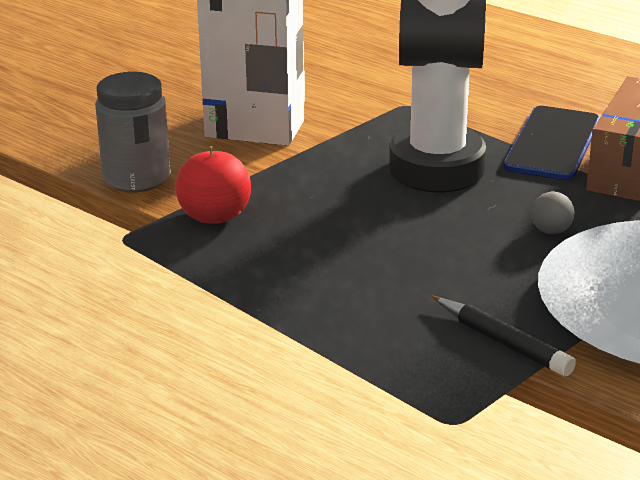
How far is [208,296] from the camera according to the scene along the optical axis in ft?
8.34

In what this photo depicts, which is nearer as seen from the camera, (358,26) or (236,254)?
(236,254)

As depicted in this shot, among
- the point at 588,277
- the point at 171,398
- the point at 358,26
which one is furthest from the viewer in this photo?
the point at 171,398

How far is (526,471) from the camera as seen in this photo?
6.940 feet

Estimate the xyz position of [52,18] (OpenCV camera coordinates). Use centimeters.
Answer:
(-35.1, -29.1, 181.9)

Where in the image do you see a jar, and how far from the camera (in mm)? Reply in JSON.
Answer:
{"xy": [132, 131], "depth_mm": 1367}

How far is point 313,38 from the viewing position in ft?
5.75

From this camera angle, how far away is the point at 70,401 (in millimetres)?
2275

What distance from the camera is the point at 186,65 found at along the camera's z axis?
5.525ft

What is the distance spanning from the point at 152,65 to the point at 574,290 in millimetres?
678

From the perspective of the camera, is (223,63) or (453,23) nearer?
(453,23)

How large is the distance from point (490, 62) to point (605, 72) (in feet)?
0.45

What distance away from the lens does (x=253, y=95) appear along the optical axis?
1475 millimetres

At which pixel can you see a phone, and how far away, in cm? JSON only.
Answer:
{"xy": [552, 143], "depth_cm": 147.8}

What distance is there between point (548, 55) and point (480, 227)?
43.7 cm

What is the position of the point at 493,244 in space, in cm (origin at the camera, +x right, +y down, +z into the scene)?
(16.5, 0.4, 131.5)

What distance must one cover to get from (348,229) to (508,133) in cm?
27.3

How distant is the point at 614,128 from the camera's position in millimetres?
1368

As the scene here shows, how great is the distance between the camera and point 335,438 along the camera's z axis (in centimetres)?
218.7
